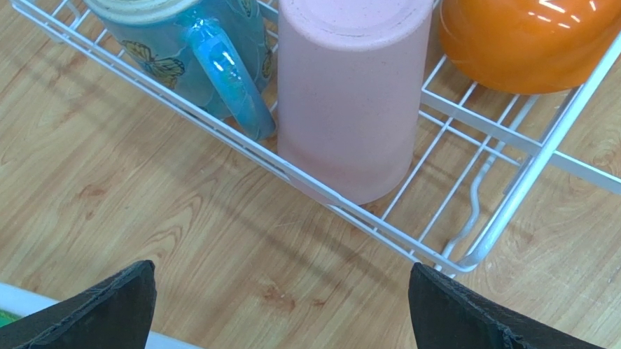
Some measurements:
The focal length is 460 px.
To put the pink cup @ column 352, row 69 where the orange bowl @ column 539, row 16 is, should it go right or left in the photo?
Right.

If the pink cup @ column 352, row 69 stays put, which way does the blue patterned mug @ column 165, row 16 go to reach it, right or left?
Right.

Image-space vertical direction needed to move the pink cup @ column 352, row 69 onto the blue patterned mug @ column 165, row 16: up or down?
Up.

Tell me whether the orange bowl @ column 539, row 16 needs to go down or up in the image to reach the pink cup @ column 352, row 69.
Down.

